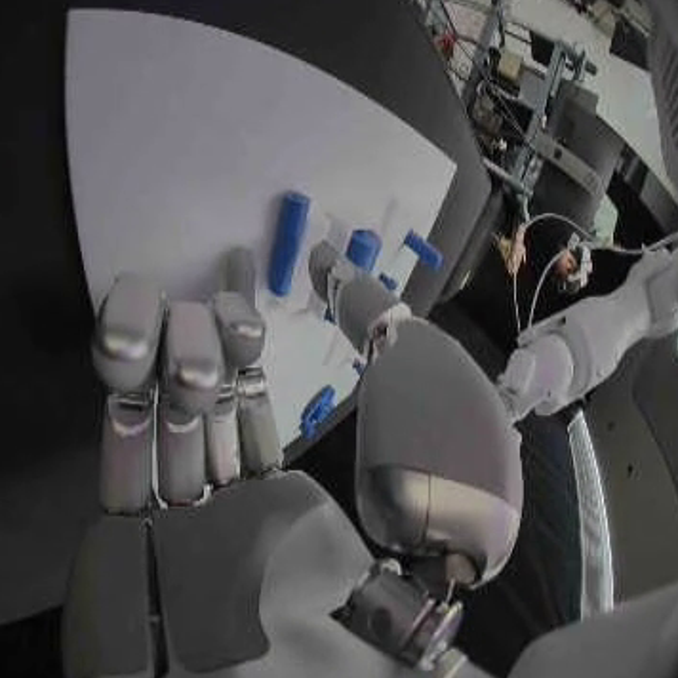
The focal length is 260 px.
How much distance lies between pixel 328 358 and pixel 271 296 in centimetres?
15.4

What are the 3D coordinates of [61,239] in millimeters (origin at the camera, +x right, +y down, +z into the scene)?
(-105, -31, 56)

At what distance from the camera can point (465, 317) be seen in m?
2.505

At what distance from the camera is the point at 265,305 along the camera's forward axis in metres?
0.167

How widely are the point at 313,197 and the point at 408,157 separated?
0.371 ft

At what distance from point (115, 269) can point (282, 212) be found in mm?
88

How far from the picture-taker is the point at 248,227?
0.401 feet

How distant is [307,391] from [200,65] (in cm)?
29.8

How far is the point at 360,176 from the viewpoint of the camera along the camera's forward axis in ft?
0.553

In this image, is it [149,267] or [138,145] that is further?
[149,267]

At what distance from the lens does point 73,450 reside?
3.91 inches

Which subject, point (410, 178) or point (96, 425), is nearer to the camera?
point (96, 425)

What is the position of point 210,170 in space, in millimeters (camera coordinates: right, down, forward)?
(-53, -58, 90)

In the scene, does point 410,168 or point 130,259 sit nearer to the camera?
point 130,259

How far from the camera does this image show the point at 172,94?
61 mm

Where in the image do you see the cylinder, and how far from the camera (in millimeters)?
(288, 244), 137 millimeters

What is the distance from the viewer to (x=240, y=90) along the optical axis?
3.14 inches

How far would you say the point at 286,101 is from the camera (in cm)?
9.8
